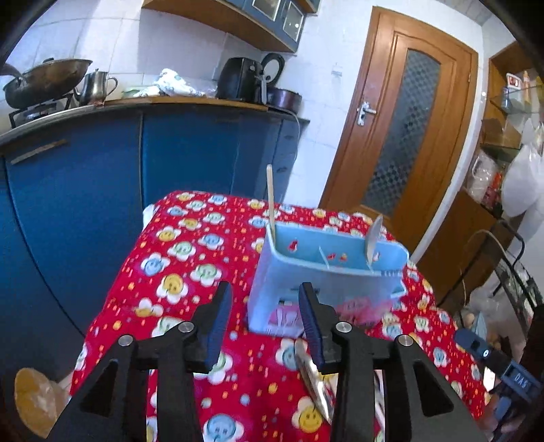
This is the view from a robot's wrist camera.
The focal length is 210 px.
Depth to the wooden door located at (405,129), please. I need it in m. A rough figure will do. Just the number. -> 1.06
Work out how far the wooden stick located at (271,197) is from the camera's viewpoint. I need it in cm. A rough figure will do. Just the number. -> 19
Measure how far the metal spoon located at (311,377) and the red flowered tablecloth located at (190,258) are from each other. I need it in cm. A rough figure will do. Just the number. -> 22
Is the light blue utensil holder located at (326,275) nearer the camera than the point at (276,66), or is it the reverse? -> light blue utensil holder located at (326,275)
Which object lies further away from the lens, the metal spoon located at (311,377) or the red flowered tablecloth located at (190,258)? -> red flowered tablecloth
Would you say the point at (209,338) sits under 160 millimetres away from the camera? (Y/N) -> Y
